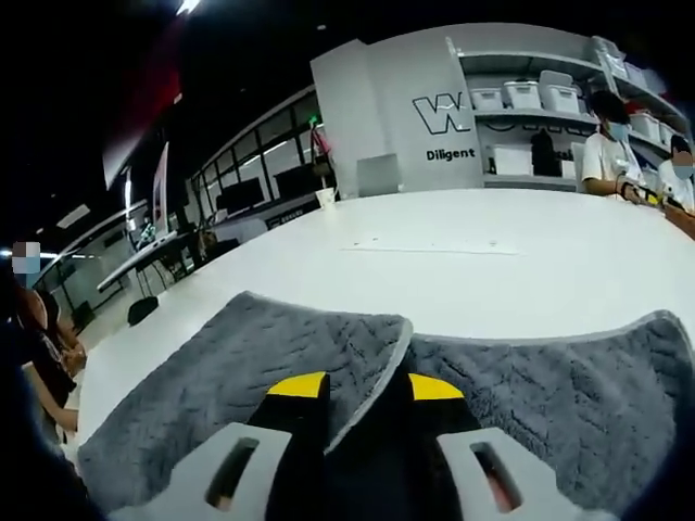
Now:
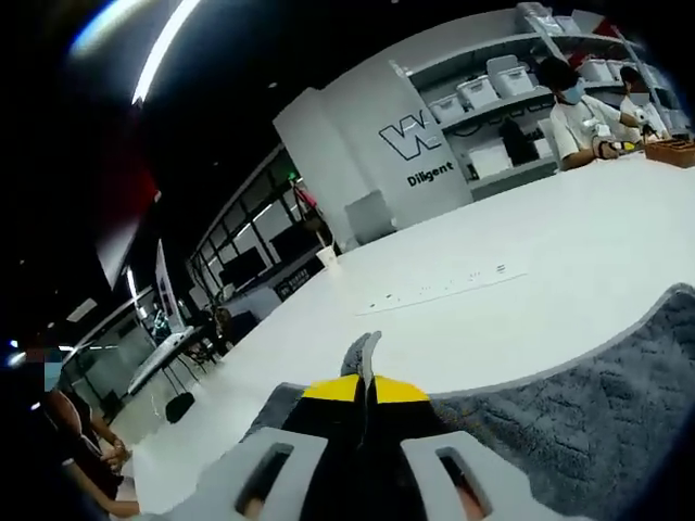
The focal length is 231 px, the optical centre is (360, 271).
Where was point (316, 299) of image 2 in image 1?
[304, 231]
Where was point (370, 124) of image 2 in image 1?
[407, 90]
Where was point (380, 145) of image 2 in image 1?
[410, 113]
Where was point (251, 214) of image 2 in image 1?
[263, 147]
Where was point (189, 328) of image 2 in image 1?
[172, 233]
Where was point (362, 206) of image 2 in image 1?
[374, 165]
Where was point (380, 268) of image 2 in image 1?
[374, 217]
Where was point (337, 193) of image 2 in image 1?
[353, 146]
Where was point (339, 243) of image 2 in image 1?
[341, 193]
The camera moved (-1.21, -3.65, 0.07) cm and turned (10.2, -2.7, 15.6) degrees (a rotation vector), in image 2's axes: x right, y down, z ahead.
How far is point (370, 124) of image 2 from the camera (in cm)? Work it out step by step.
Same point in image 1: (407, 90)
Lens distortion: too large to triangulate
Estimated depth ≈ 222.3 cm
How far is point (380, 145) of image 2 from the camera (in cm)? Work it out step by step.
Same point in image 1: (410, 113)
Lens distortion: too large to triangulate
Estimated depth ≈ 230.9 cm
